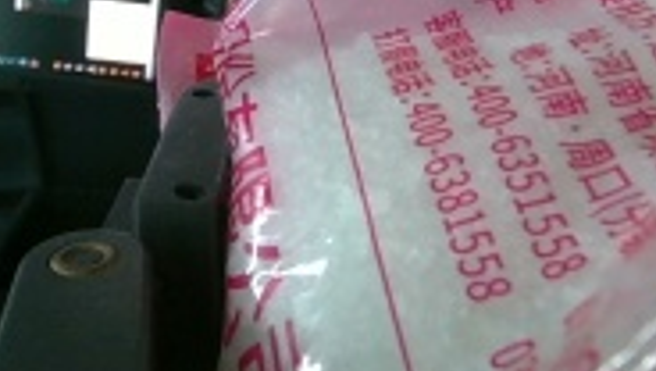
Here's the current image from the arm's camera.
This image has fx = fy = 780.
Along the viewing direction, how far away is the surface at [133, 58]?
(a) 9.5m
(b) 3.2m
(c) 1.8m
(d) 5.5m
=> (c) 1.8m
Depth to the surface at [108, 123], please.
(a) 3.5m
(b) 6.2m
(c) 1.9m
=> (c) 1.9m
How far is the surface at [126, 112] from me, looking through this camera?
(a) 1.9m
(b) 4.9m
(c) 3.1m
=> (a) 1.9m
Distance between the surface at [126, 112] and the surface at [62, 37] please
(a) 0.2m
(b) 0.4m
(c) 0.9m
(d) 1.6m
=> (a) 0.2m
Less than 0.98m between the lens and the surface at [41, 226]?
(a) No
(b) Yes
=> (a) No
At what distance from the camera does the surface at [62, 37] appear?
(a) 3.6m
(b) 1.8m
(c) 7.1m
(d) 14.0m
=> (b) 1.8m
